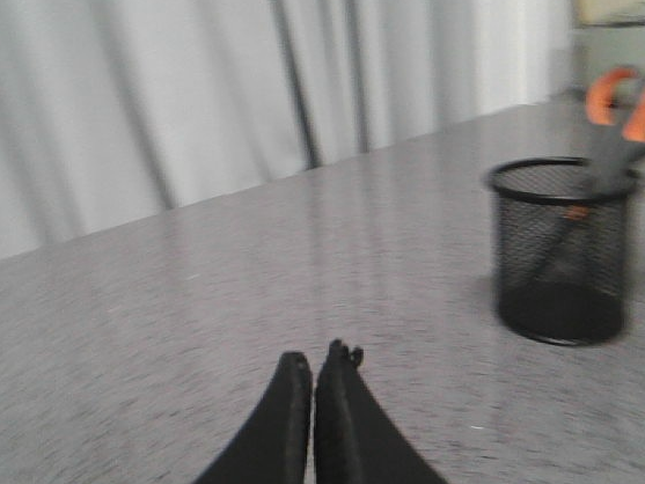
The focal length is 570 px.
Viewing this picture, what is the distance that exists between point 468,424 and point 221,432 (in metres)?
0.13

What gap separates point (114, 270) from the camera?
52.5 centimetres

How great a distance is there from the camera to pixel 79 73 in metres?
0.57

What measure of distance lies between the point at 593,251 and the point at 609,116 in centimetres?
9.3

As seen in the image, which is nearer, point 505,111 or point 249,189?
point 249,189

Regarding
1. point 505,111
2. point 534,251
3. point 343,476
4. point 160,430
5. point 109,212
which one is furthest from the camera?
point 505,111

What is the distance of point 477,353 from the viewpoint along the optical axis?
0.36m

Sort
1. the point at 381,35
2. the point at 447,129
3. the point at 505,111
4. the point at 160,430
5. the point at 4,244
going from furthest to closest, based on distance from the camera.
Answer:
1. the point at 505,111
2. the point at 447,129
3. the point at 381,35
4. the point at 4,244
5. the point at 160,430

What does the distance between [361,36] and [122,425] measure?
652 millimetres

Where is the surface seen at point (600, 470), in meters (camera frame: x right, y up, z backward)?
(0.129, -0.106, -0.272)

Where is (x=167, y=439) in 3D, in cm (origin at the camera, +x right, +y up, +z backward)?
(-8.4, -10.6, -31.1)

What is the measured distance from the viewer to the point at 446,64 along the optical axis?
3.171 ft

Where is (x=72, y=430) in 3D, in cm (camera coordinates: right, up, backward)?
(-14.1, -10.6, -32.4)

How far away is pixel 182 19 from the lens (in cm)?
62.3

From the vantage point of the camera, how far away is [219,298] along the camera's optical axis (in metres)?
0.46

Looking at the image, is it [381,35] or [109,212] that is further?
[381,35]

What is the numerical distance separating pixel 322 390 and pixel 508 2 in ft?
3.49

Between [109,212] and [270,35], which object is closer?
[109,212]

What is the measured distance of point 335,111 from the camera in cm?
81.2

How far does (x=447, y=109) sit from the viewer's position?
99.8 cm

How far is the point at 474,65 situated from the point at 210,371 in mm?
825

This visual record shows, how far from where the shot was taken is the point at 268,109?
2.549ft

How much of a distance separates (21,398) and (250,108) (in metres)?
0.50
